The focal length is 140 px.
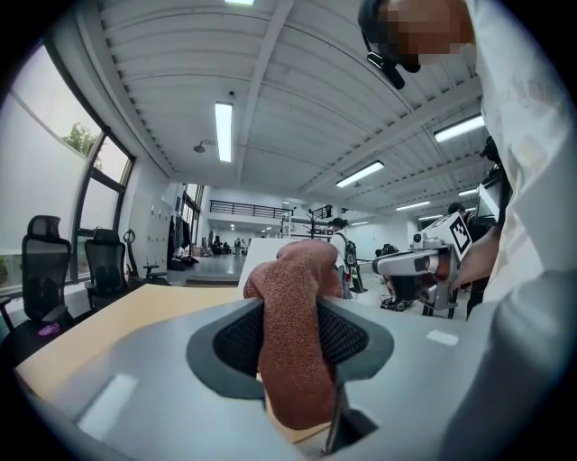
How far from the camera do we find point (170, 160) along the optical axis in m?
2.269

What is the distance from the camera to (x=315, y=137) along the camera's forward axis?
1922 millimetres

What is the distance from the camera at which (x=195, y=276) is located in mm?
2677

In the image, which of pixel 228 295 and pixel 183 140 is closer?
pixel 228 295

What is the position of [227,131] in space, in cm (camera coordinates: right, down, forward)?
(-75.6, -124.1, 140.7)

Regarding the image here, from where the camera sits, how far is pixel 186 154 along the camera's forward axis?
2.177 meters

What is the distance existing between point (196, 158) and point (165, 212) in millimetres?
1285

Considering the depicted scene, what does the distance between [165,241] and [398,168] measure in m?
5.169

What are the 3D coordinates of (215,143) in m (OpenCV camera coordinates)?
(-1.273, -1.541, 2.005)

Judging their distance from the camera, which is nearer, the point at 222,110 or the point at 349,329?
the point at 349,329

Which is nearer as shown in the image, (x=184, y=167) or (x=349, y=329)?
(x=349, y=329)

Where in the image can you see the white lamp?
(263, 255)

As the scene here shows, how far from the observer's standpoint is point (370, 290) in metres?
2.863

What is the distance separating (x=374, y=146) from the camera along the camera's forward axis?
5.690 ft

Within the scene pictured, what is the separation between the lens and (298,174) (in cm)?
317.4

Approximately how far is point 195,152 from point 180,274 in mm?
2653

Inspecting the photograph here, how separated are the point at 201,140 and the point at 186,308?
101.17 inches

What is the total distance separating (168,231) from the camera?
230.9 centimetres
